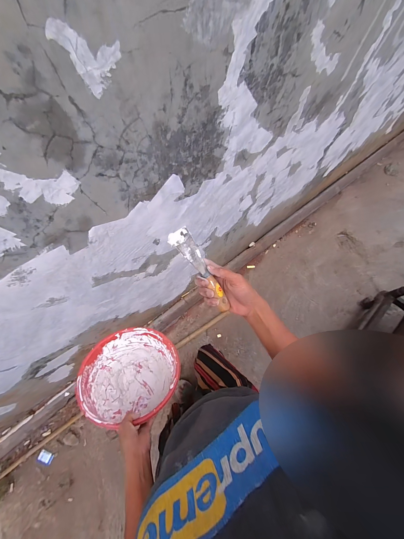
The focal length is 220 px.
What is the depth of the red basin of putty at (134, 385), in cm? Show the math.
Edges: (76, 378), (179, 378)
Real size ≈ 29.0 cm
Size in pixels = 179 - 76 = 103 px
Distance = focal length · real size / size in pixels = 220 · 29.0 / 103 = 61.9 cm
